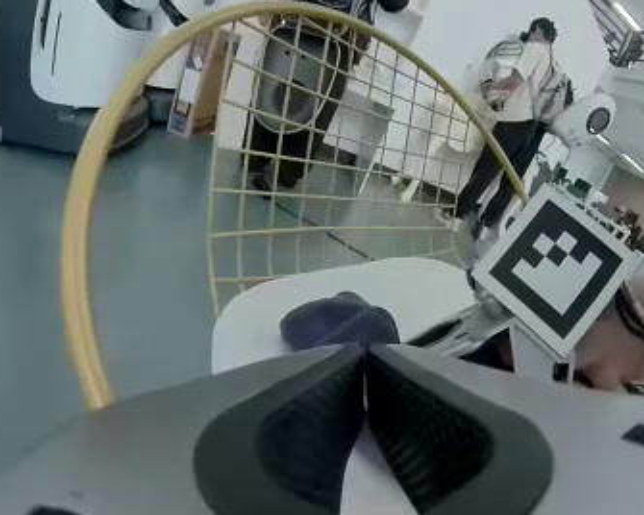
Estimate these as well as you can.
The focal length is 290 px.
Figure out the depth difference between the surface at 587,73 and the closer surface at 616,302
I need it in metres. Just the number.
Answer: 1.48
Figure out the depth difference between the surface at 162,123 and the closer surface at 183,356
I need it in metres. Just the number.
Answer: 0.85
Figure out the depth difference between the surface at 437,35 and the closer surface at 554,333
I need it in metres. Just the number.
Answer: 1.42
